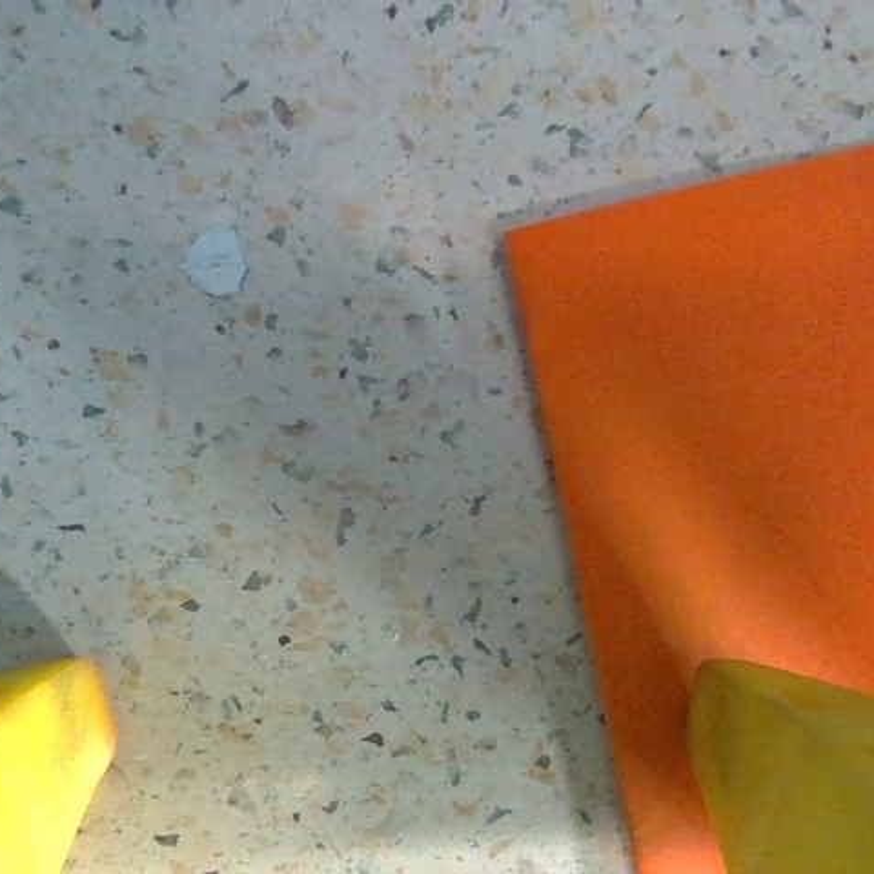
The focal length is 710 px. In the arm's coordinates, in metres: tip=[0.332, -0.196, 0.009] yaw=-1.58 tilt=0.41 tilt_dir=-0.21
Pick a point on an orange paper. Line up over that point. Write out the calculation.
Orange paper: pixel (747, 337)
Spot straight below the gripper: (389, 693)
Gap right in the image ≈ 0.047 m
Gap up in the image ≈ 0.047 m
Image right, in the arm's axes = (cos(yaw), sin(yaw)) = (cos(-1.58), sin(-1.58)) = (-0.009, -1.000)
Image up, in the arm's axes = (-sin(yaw), cos(yaw)) = (1.000, -0.009)
Move = gap right × image right + gap up × image up = 0.047 × (-0.009, -1.000) + 0.047 × (1.000, -0.009) = (0.047, -0.047) m
New position = tip + move = (0.332, -0.196) + (0.047, -0.047) = (0.379, -0.243) m
Distance to move = √(0.047² + (-0.047)²) = 0.066 m
Lined up already (within 0.02 m)? 0.066 ≥ 0.02, so no
